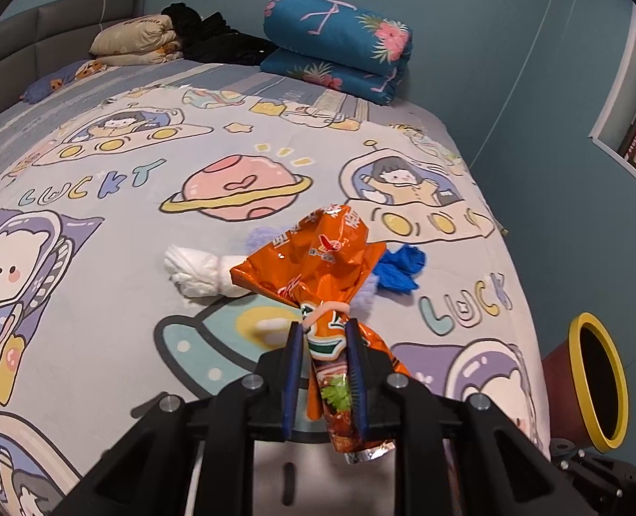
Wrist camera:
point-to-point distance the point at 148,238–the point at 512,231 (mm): 1228
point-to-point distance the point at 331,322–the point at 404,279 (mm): 161
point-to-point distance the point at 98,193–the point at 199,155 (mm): 165
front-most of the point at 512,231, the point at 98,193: point at 98,193
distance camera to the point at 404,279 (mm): 258
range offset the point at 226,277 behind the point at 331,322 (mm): 96
